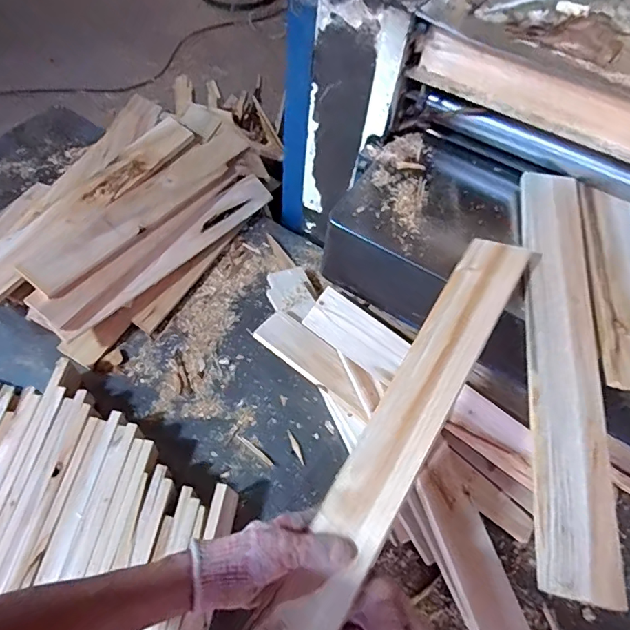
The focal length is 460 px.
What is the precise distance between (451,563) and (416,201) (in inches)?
18.55

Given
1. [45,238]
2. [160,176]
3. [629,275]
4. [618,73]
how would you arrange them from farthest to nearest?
1. [160,176]
2. [45,238]
3. [629,275]
4. [618,73]

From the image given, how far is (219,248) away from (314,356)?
0.31m

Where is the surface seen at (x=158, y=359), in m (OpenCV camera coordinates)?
(-0.270, 0.078, 0.775)

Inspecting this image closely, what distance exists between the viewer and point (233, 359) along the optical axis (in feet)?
2.58

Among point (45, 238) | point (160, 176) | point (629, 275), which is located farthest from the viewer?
point (160, 176)

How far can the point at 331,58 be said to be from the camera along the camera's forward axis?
0.65 metres

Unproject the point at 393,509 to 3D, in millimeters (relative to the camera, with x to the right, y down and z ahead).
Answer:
(74, 185, 437)

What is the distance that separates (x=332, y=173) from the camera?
0.79 metres

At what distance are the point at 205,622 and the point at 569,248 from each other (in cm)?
64.7

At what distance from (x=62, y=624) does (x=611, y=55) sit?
739mm

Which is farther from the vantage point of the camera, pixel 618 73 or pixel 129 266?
pixel 129 266

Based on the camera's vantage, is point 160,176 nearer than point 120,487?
No

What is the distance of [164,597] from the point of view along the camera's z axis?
380 millimetres

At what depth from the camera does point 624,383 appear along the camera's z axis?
50.6 centimetres

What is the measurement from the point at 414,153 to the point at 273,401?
1.420 ft

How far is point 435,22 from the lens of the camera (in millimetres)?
556

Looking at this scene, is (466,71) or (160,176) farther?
(160,176)

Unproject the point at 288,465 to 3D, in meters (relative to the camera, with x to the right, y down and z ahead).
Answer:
(-0.041, 0.228, 0.691)

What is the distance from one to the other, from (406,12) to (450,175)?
0.21 m

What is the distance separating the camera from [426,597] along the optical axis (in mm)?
610

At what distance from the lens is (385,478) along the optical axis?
1.499 feet

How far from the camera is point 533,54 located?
1.763 ft
